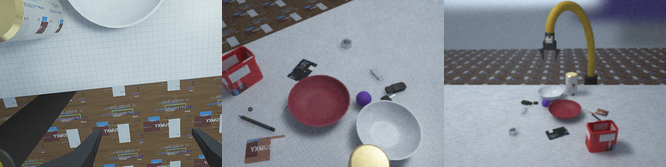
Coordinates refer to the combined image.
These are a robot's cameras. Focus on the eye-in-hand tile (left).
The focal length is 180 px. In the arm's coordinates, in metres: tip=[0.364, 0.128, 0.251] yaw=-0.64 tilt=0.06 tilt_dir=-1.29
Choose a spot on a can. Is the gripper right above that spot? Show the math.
Can: at (29, 16)
Where the gripper would land: (134, 77)
Offset right in the picture ~ -0.104 m
Offset up in the picture ~ 0.090 m
Picture right, in the arm's axes = (cos(yaw), sin(yaw)) = (cos(-0.64), sin(-0.64)) = (0.802, -0.597)
Picture up, in the arm's axes = (-sin(yaw), cos(yaw)) = (0.597, 0.802)
Move = offset right * picture right + offset up * picture up = -0.104 * (0.802, -0.597) + 0.090 * (0.597, 0.802) = (-0.030, 0.134) m
New position = tip + move = (0.364, 0.128) + (-0.030, 0.134) = (0.334, 0.262) m
Length of the move = sqrt((-0.030)**2 + 0.134**2) = 0.137 m
Lined up (within 0.02 m)? 0.137 >= 0.02, so no
